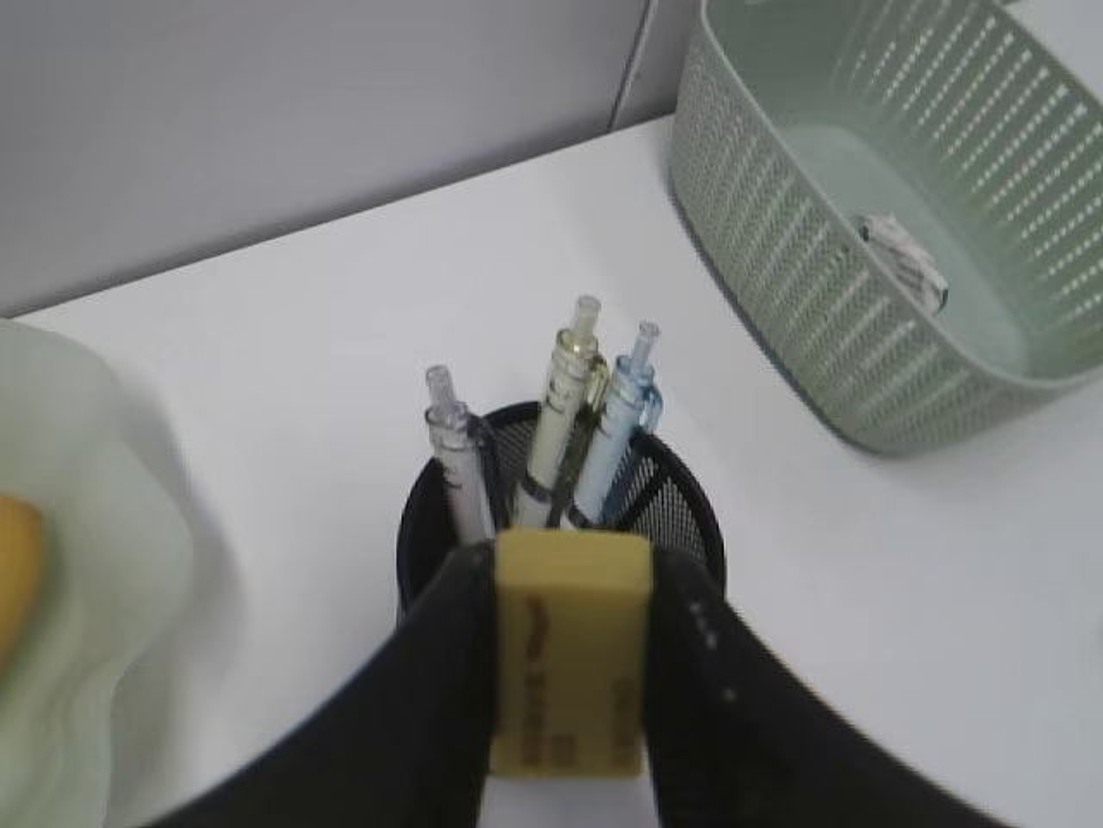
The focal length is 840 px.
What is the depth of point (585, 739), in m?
0.116
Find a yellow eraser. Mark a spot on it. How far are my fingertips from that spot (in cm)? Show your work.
Where the fingertips would meet: at (571, 614), depth ≈ 12.0 cm
Yellow eraser: at (573, 587), depth ≈ 11.0 cm
Ahead = object depth - fingertip depth = 11.0 - 12.0 = -1.0 cm
Right of the fingertips ≈ 0.0 cm
Down from the fingertips ≈ -0.6 cm
Total distance = sqrt(ahead^2 + right^2 + down^2) = sqrt((-1.0)^2 + 0.0^2 + (-0.6)^2) = 1.2 cm
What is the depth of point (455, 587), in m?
0.103
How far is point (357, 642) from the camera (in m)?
0.315
